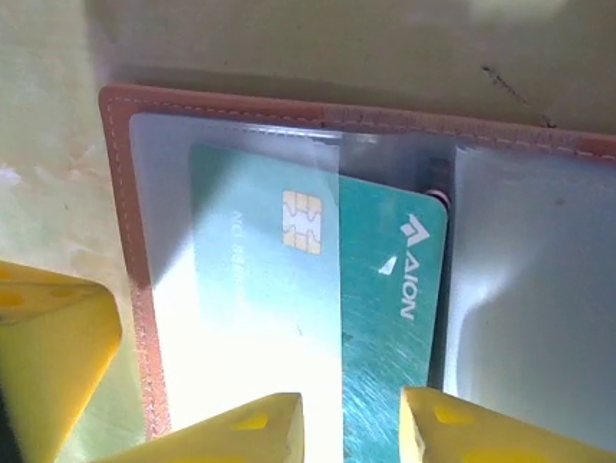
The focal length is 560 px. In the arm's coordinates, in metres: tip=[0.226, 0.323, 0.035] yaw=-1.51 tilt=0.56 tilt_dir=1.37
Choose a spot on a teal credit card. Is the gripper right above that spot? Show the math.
Teal credit card: pixel (388, 285)
Spot straight below the gripper: (393, 370)
Gap right in the picture ≈ -0.001 m
Gap up in the picture ≈ 0.017 m
Picture right, in the arm's axes = (cos(yaw), sin(yaw)) = (cos(-1.51), sin(-1.51)) = (0.061, -0.998)
Picture up, in the arm's axes = (-sin(yaw), cos(yaw)) = (0.998, 0.061)
Move = gap right × picture right + gap up × picture up = -0.001 × (0.061, -0.998) + 0.017 × (0.998, 0.061) = (0.017, 0.002) m
New position = tip + move = (0.226, 0.323) + (0.017, 0.002) = (0.243, 0.325) m
Distance to move = √(0.017² + 0.002²) = 0.017 m
Lined up (within 0.02 m)? 0.017 < 0.02, so yes
